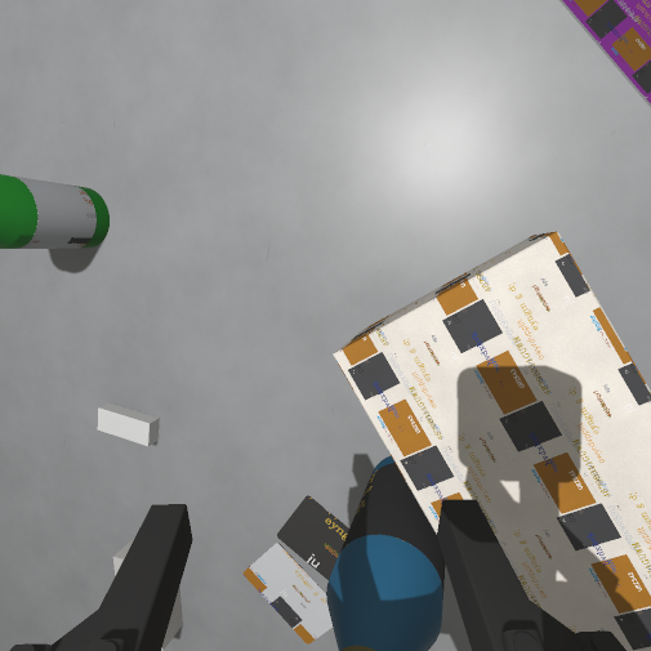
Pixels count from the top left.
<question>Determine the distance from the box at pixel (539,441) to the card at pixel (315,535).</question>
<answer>22.3 centimeters</answer>
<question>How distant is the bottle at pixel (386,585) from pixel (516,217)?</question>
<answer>23.3 centimeters</answer>
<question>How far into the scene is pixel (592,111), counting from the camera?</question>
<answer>26.9 centimeters</answer>
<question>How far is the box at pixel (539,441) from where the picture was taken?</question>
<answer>23.2 centimeters</answer>
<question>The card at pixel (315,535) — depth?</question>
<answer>37.7 centimeters</answer>
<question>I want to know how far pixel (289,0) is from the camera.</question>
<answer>31.0 centimeters</answer>
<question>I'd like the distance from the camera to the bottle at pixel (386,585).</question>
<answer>21.6 centimeters</answer>
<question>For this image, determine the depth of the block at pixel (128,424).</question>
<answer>40.0 centimeters</answer>
